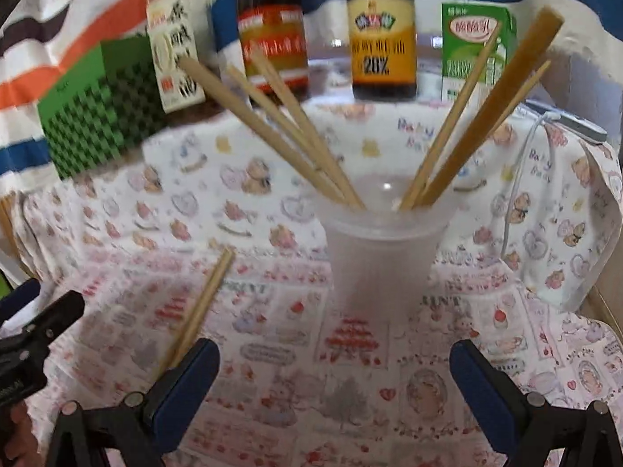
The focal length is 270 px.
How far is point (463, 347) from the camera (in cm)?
9.2
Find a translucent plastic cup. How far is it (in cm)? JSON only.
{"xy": [380, 249], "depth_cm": 15.4}
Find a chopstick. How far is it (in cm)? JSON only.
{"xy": [432, 157], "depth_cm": 15.1}
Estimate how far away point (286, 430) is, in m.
0.145
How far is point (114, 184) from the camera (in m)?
0.244
